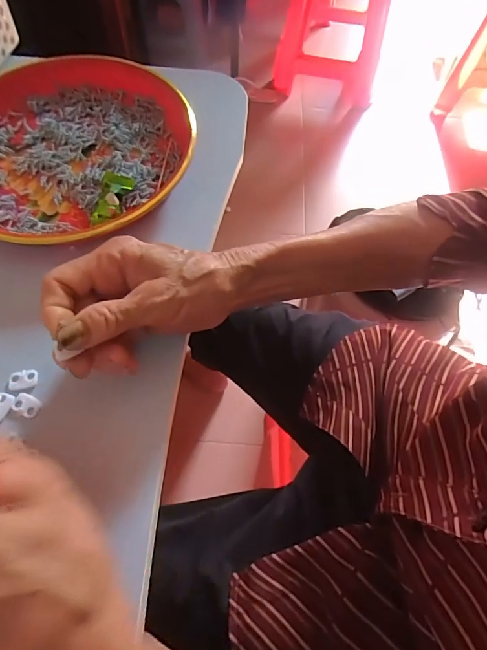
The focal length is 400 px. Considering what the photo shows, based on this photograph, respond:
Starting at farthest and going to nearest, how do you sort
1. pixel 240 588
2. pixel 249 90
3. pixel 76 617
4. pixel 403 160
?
1. pixel 403 160
2. pixel 249 90
3. pixel 240 588
4. pixel 76 617

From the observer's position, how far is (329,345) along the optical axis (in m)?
0.49

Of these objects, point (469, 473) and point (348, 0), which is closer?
point (469, 473)

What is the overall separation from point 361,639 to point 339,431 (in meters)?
0.15

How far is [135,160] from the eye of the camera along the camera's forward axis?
0.35m

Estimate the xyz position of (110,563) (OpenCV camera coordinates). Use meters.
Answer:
(-0.057, 0.100, 0.184)

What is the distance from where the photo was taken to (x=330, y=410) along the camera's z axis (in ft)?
1.43

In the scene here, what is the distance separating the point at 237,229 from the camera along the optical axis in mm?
1160

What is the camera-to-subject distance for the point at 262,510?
1.487 feet

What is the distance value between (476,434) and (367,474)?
123mm

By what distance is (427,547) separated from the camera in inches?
11.31

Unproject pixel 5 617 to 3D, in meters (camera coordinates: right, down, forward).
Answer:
(-0.085, 0.103, 0.156)

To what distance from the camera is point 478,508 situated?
254 mm

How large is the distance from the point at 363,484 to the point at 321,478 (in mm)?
45

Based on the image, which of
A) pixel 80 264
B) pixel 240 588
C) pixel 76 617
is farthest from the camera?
pixel 240 588

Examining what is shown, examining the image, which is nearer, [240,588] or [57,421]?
[57,421]

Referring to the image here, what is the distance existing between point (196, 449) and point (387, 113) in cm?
151.4

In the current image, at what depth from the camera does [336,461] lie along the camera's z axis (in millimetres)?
418

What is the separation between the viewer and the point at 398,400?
0.41m

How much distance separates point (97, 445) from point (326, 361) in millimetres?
275

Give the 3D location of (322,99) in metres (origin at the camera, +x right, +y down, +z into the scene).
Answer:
(0.304, -0.870, 1.471)

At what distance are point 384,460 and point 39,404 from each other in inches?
11.70

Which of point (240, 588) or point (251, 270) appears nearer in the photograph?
point (251, 270)
